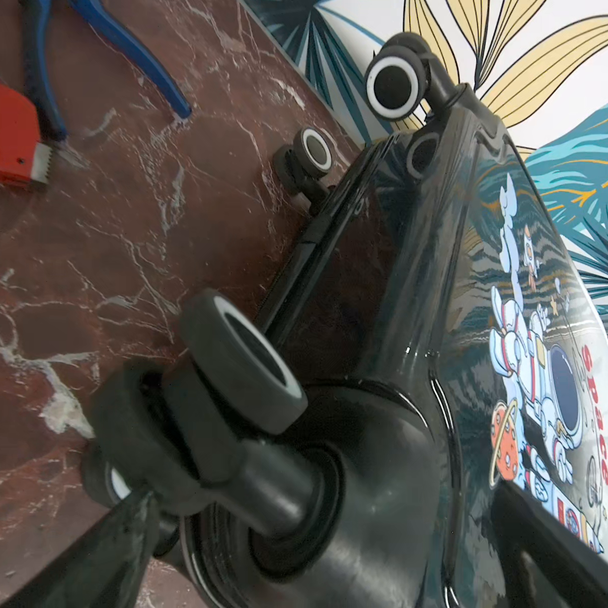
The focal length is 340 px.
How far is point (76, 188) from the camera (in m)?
0.259
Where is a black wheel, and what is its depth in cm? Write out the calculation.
Position in the image: (394, 70)
Edges: (366, 83), (427, 83)
Span in pixels = 427 − 366 = 61 px
Actual span ≈ 5.3 cm
Depth = focal length × actual span / span in pixels = 340 × 5.3 / 61 = 29.5 cm
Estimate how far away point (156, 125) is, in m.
0.314
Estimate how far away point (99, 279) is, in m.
0.260
